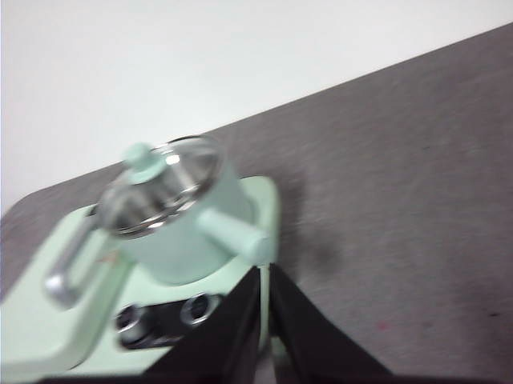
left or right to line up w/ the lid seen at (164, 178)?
Left.
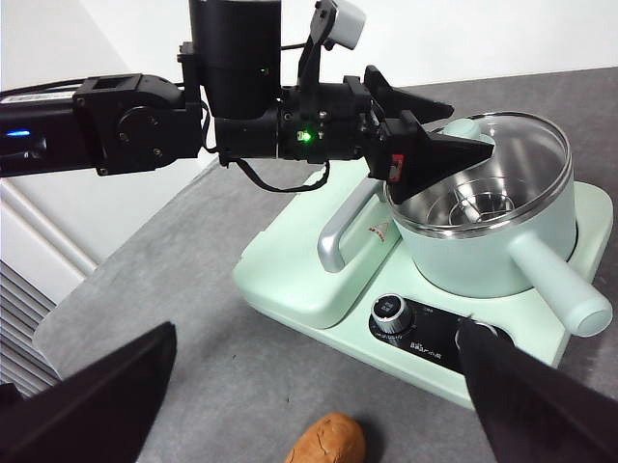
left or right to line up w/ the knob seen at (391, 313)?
Right.
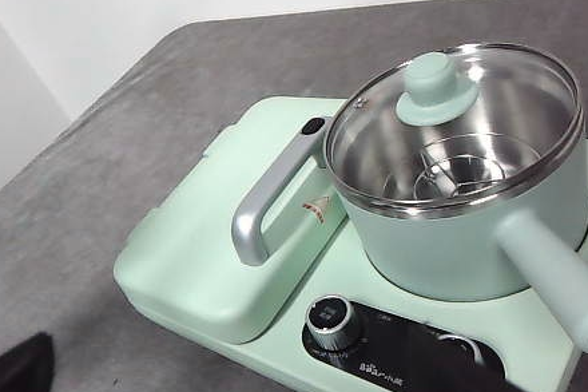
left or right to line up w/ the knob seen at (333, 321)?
Right.
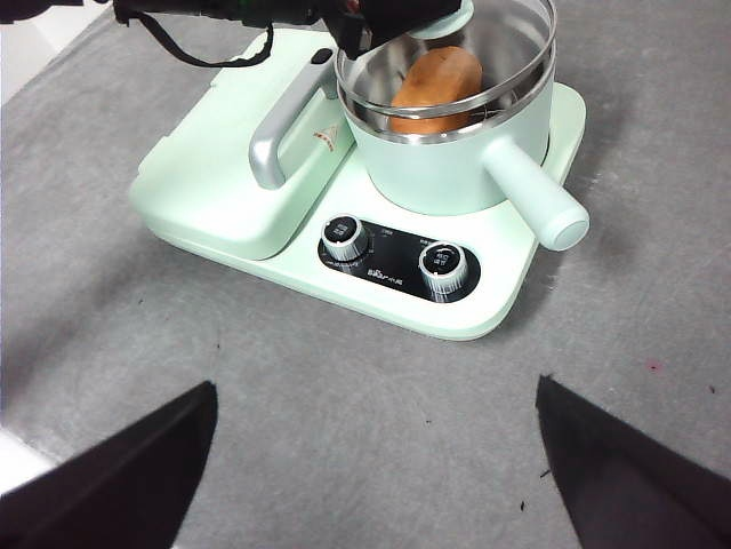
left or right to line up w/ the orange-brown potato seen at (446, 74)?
Right.
